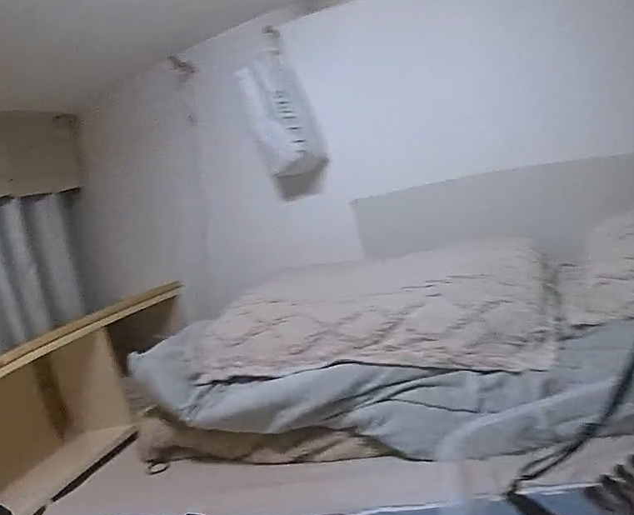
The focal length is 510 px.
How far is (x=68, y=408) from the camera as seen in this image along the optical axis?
4.081ft

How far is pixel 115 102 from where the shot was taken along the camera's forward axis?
1.482 meters

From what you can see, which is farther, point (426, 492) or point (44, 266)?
point (44, 266)

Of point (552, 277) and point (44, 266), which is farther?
point (44, 266)

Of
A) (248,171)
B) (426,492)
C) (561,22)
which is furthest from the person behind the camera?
(248,171)

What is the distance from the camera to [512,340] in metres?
0.737

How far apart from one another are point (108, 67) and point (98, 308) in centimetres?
75.3

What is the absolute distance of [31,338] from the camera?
1.261 meters

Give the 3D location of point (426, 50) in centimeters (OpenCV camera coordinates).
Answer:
(23.2, -51.1, 116.4)

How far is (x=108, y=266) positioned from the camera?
1.564 metres

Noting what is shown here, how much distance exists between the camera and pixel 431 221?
1203 mm

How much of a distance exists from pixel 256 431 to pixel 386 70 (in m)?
0.870

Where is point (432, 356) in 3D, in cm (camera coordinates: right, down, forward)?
(18.0, 15.3, 77.6)

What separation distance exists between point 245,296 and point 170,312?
50.6cm

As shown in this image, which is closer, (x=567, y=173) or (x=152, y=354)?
(x=152, y=354)

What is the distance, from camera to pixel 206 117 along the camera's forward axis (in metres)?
1.378

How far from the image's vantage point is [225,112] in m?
1.357

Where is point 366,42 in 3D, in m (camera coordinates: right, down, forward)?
(0.093, -0.542, 1.212)

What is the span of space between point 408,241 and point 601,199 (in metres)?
0.468

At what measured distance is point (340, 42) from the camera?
4.044 feet

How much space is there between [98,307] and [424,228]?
3.536 feet

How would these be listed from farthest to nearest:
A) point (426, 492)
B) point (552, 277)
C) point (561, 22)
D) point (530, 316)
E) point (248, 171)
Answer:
point (248, 171) → point (561, 22) → point (552, 277) → point (530, 316) → point (426, 492)

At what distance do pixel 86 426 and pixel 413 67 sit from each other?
1208mm
